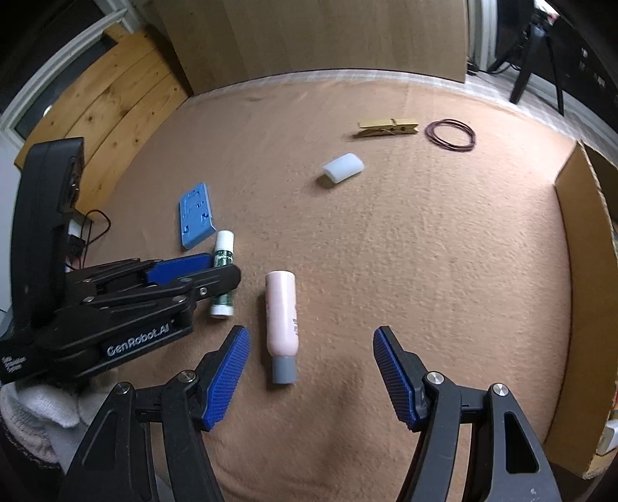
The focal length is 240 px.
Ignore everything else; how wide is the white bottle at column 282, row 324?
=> 0.7 inches.
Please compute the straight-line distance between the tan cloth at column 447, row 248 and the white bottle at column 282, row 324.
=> 4.8 inches.
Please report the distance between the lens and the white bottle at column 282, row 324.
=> 5.6 inches.
